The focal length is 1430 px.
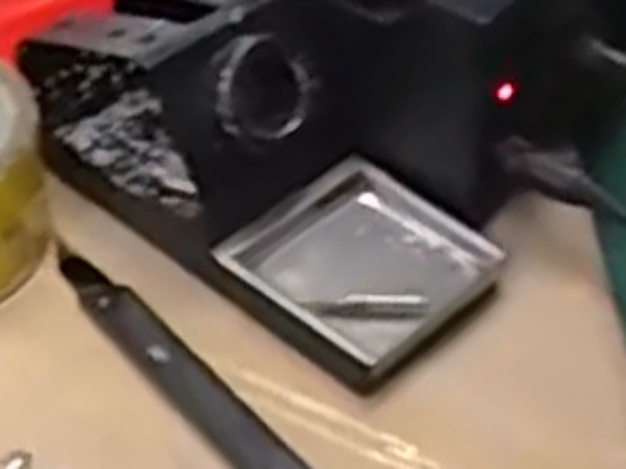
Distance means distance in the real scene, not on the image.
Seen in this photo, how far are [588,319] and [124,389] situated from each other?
14.9cm

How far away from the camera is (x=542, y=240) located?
0.48 meters

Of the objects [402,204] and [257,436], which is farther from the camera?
[402,204]

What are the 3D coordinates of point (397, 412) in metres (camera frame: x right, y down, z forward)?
(0.026, 0.054, 0.435)

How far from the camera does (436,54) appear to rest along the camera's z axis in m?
0.45

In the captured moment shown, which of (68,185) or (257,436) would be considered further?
(68,185)

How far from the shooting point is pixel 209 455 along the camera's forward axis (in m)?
0.42

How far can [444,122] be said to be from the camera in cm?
46.2

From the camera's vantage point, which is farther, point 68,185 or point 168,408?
point 68,185

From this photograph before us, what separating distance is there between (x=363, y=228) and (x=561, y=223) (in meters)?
0.07

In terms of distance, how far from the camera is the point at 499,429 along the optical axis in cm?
43.1

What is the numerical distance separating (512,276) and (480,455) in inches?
2.80

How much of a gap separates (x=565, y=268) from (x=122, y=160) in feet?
0.52

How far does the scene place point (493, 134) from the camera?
1.540 feet

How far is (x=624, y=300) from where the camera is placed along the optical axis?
18.56 inches

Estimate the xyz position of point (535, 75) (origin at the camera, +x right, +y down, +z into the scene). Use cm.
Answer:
(7.8, -5.6, 50.0)

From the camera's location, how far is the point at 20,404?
1.415 ft

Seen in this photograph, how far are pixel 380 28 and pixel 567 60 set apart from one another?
0.234ft

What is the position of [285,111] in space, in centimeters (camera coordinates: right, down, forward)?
(-0.9, -3.9, 45.6)

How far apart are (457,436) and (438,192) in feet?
0.29

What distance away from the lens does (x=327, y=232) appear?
0.48 m
